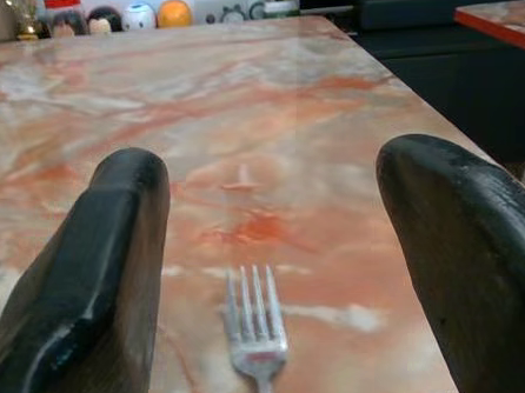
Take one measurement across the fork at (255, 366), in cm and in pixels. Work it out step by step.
Physical span ≈ 2.1 cm
Edges: (235, 370), (285, 361)
Span in pixels = √((285 - 235)² + (370 - 361)²) = 51 px
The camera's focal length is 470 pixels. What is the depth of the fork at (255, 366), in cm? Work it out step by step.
Depth = focal length · physical span / span in pixels = 470 · 2.1 / 51 = 19.4 cm
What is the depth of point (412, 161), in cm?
9.0
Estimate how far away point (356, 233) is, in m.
0.269
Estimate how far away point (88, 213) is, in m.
0.070
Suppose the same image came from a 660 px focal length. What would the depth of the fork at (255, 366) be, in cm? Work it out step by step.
Depth = focal length · physical span / span in pixels = 660 · 2.1 / 51 = 27.2 cm
